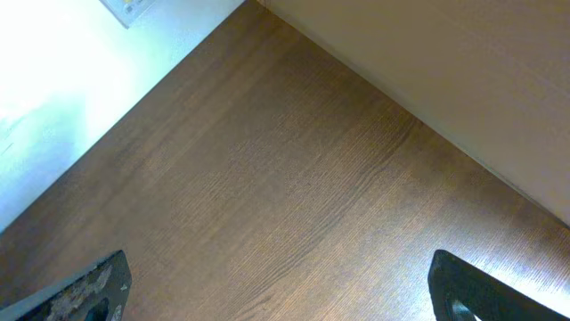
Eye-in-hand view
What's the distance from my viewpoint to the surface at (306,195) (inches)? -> 18.6
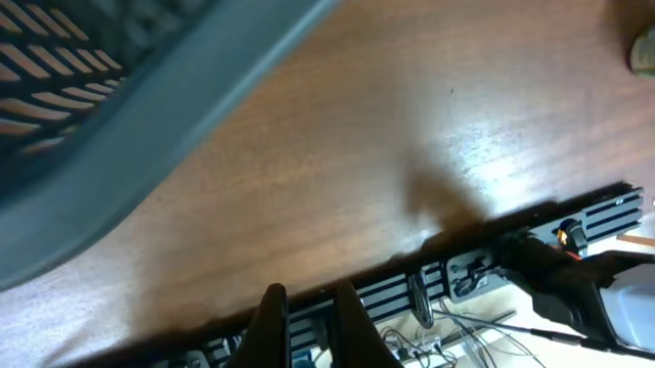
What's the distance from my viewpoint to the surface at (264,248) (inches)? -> 14.9
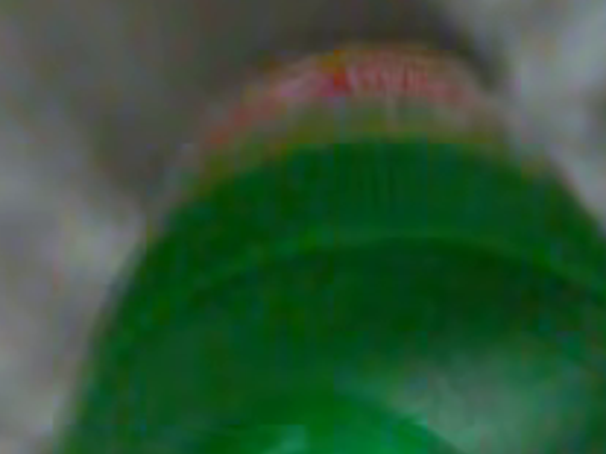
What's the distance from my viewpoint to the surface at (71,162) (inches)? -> 6.7
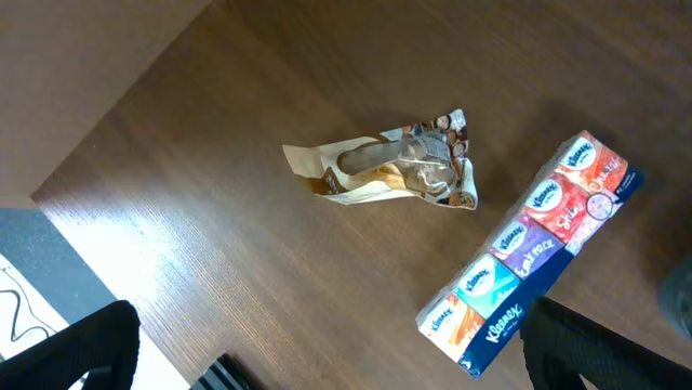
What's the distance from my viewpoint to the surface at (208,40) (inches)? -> 19.2
